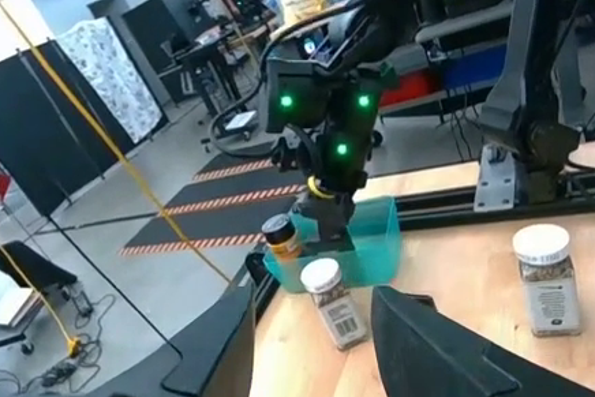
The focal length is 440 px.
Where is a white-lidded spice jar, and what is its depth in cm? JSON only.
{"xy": [321, 272], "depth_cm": 49.3}
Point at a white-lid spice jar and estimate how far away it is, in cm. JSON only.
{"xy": [539, 242], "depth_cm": 39.1}
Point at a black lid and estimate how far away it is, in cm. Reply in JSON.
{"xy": [279, 229], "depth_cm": 61.3}
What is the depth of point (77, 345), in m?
2.47
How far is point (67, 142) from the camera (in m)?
5.24
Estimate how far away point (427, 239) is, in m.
0.64
